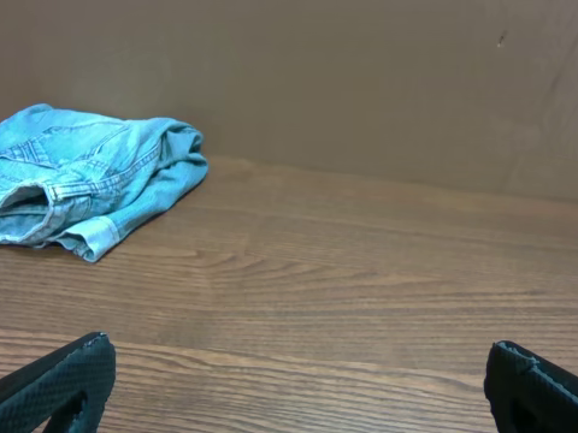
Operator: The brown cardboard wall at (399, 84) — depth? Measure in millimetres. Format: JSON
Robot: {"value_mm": 541}
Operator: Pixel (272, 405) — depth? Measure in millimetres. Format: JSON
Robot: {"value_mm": 264}
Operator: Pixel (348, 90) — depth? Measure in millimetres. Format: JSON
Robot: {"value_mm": 550}
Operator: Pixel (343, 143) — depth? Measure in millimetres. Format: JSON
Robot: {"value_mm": 597}
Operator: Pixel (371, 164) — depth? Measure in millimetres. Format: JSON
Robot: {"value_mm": 613}
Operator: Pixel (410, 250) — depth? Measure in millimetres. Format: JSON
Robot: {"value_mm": 451}
